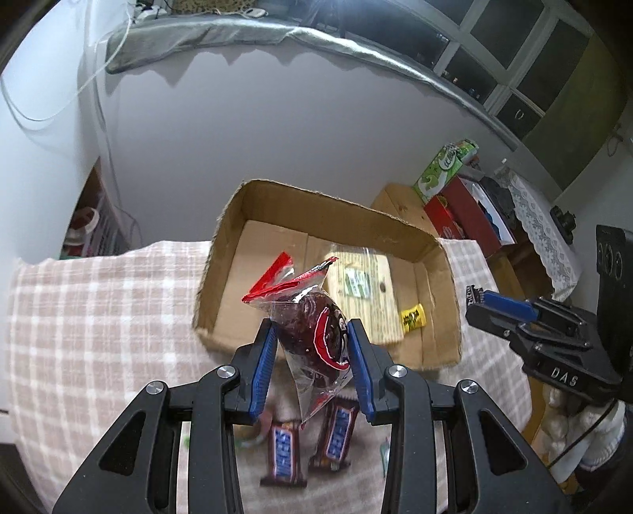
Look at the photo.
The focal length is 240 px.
At the same range, which of the green packet @ <453, 155> or the dark round snack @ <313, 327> would return fewer points to a depth camera? -> The dark round snack.
In the horizontal range covered by the dark round snack and the small yellow candy @ <414, 318>, is the dark round snack at the right or left end? -> Left.
Measuring each object's horizontal distance from the right edge of the image, which is closer, the dark round snack or the small yellow candy @ <414, 318>? -> The small yellow candy.
Assuming the small yellow candy @ <414, 318> and the green packet @ <453, 155> were identical in real size, which would cover fewer pixels, the small yellow candy @ <414, 318> or the green packet @ <453, 155>? -> The green packet.
If the robot kept only the left half of the image, would the green packet @ <453, 155> still be visible? -> No.
